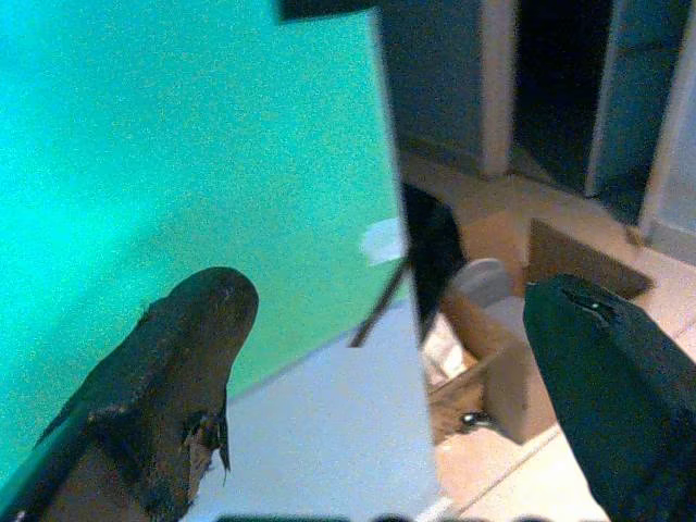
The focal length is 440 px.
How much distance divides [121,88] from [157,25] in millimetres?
39

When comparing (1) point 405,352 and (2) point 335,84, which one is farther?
(1) point 405,352

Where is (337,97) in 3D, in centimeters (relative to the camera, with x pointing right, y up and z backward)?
(-1.0, 11.4, -31.1)

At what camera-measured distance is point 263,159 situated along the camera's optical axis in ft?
0.997

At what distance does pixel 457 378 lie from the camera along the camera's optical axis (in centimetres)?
81.8

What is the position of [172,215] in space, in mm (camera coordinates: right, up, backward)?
(-117, 29, -288)

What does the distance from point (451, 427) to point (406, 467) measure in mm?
295

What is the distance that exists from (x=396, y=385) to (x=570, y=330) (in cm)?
45.5

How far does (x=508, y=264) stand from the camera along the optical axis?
104.3 centimetres

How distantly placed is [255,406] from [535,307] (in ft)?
1.186

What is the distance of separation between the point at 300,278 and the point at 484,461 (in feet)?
2.259

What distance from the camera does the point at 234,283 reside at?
0.310 ft

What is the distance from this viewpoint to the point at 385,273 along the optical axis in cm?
41.8

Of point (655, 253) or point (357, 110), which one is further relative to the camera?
point (655, 253)

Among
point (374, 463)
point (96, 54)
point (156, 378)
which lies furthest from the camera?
point (374, 463)

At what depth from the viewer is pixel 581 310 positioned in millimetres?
79

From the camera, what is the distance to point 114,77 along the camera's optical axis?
0.238 meters

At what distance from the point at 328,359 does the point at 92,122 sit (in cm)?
28.3

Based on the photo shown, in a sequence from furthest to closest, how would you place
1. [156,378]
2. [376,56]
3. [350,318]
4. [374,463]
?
[374,463] > [350,318] > [376,56] > [156,378]

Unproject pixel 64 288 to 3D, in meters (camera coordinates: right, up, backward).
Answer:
(-0.178, -0.018, -0.273)

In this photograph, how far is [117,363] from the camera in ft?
0.208

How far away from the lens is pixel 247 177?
30.3 cm

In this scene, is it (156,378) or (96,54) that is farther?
(96,54)
